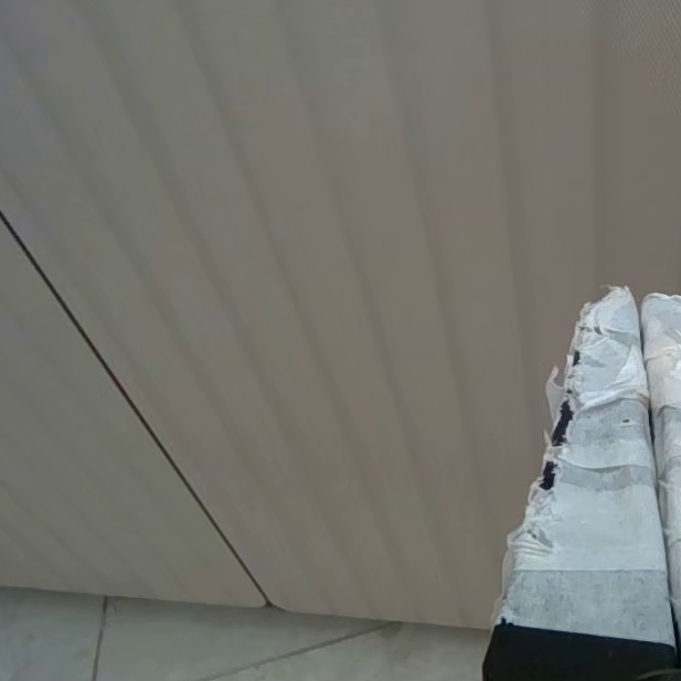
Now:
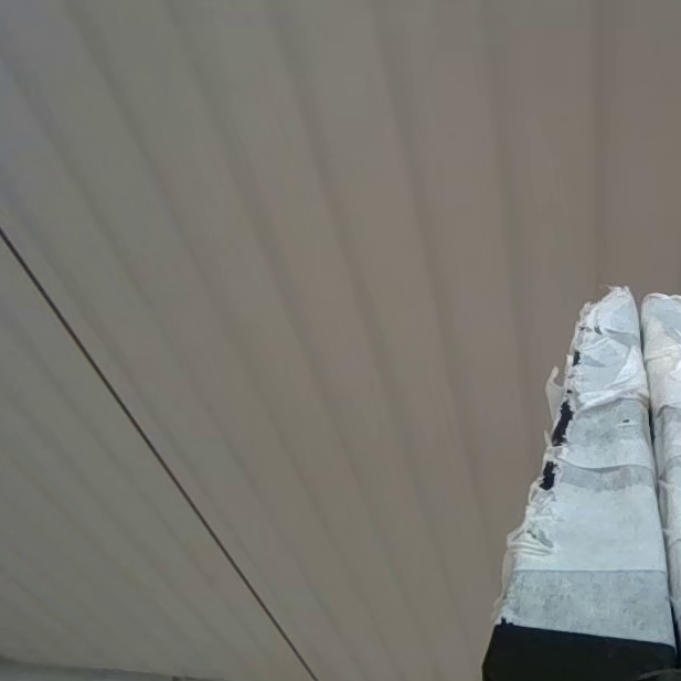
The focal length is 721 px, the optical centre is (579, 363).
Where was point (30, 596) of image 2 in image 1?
out of view
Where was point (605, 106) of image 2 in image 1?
out of view
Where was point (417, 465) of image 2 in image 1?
[348, 220]
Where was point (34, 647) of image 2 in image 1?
out of view
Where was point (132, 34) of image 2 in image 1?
out of view
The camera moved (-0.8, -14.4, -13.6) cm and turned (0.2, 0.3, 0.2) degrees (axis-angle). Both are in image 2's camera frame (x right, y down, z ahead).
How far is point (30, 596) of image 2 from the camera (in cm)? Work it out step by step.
Same point in image 1: out of view, so can't triangulate
Depth ≈ 76.7 cm
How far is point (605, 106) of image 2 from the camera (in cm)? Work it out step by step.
Same point in image 1: out of view, so can't triangulate
Depth ≈ 30.4 cm
